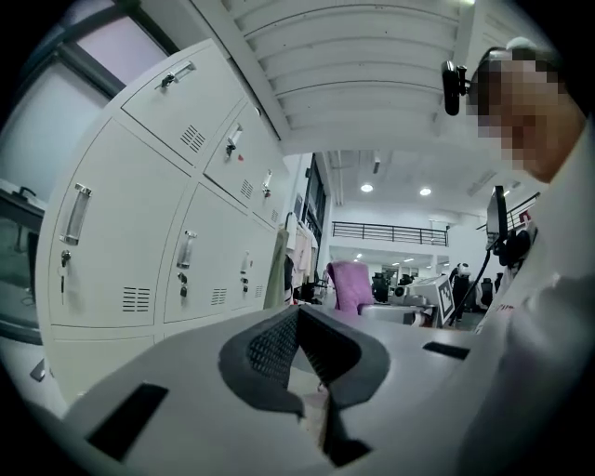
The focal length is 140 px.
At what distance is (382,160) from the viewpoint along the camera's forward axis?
4410mm

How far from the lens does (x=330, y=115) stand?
136.2cm

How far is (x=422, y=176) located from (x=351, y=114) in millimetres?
5162

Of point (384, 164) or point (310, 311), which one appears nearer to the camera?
point (310, 311)

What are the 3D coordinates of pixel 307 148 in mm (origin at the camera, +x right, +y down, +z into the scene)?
(126, -1211, 1698)

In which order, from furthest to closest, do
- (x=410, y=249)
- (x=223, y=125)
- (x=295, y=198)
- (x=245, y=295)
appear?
(x=410, y=249) → (x=295, y=198) → (x=245, y=295) → (x=223, y=125)

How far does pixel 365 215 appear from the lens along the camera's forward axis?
6.743 m

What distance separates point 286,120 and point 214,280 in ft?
6.701

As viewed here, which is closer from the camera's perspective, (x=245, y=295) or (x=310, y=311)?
(x=310, y=311)

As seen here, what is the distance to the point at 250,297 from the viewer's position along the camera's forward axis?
677mm

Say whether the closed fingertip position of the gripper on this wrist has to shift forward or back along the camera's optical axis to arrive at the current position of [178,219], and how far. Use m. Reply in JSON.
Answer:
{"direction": "forward", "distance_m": 0.206}

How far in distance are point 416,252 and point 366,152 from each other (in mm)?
4870

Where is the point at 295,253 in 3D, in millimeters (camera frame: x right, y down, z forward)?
(-34, 190, 1722)

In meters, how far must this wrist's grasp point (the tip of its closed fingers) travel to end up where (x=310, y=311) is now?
0.016

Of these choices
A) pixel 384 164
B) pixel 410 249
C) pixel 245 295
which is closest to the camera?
pixel 245 295

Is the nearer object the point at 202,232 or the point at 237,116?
the point at 202,232

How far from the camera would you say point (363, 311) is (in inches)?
5.83

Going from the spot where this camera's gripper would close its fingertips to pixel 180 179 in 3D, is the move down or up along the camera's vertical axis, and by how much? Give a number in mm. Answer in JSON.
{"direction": "up", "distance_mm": 213}

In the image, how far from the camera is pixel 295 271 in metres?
1.640

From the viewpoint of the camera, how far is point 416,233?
5.451 metres

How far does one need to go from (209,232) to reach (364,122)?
196.3 cm

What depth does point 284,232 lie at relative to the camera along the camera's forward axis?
60.23 inches

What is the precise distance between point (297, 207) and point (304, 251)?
1.122m

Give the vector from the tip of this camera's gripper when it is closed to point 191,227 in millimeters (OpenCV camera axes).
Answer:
(-322, -85, 248)

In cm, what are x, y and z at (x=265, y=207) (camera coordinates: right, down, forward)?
(-17.9, -16.7, 75.2)

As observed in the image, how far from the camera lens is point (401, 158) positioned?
12.936ft

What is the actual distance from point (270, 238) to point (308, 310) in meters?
0.759
